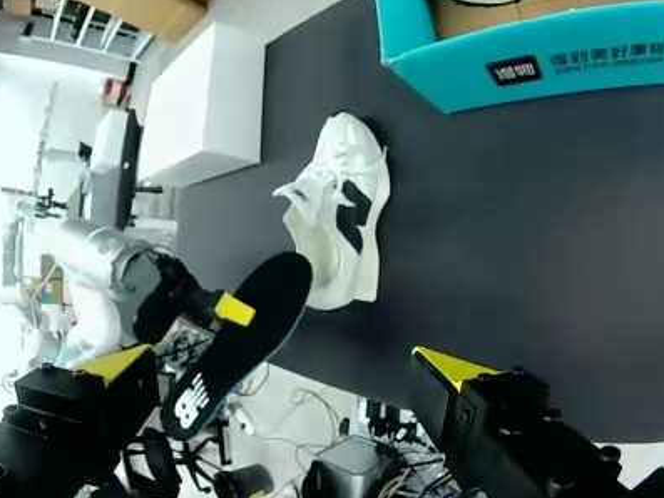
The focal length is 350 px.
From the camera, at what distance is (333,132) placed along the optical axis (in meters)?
0.498

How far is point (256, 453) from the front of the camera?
187.6 cm

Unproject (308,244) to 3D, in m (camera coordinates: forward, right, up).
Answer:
(0.493, -0.033, 0.006)

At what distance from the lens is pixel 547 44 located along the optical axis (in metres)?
0.244

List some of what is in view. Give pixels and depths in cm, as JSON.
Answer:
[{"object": "shoebox", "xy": [551, 54], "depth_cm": 25.8}, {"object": "shoe", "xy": [333, 204], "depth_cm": 46.3}, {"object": "lifted insole", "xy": [234, 345], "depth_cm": 36.3}]

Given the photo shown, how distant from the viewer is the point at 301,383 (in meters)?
1.667

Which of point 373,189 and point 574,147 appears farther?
point 373,189

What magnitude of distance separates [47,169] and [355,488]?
4292 mm

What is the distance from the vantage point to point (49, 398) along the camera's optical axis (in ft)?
0.188

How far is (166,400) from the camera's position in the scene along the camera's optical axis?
336mm

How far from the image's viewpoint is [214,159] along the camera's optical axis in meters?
0.668

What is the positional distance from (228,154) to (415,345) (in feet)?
1.582

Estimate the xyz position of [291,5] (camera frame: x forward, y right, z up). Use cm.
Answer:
(183.8, -20.7, 152.5)

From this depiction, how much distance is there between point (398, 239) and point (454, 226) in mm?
86

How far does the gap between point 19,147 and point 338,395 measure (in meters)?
4.537

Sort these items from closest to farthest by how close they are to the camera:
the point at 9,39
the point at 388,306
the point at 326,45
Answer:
the point at 388,306 → the point at 326,45 → the point at 9,39

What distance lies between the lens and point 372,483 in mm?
1041

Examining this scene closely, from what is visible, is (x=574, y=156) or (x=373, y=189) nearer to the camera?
(x=574, y=156)
